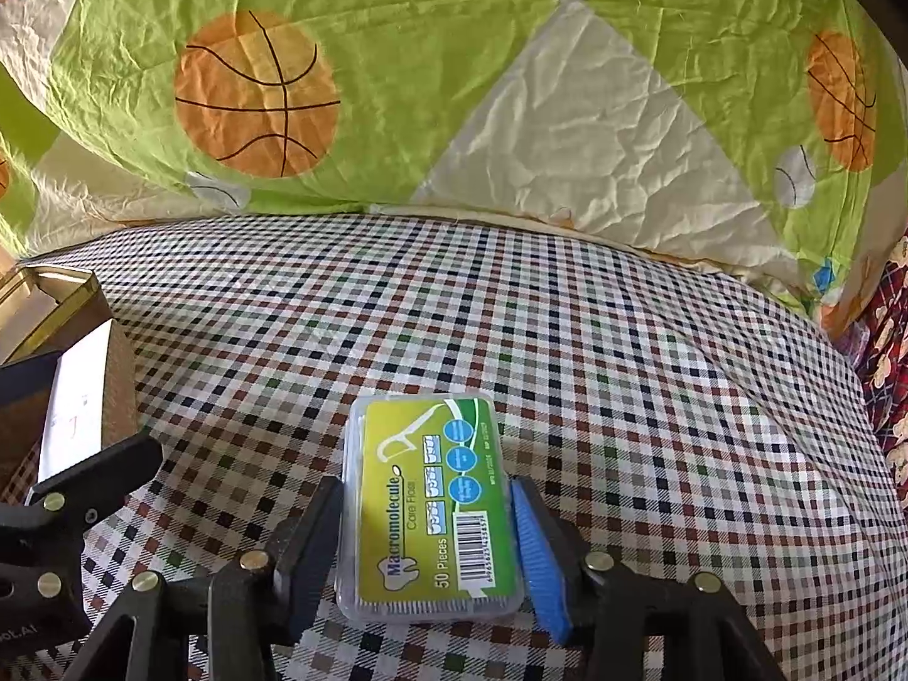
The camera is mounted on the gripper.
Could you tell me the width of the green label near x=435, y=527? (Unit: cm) 4.2 centimetres.
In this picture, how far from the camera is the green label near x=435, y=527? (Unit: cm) 10.2 centimetres.
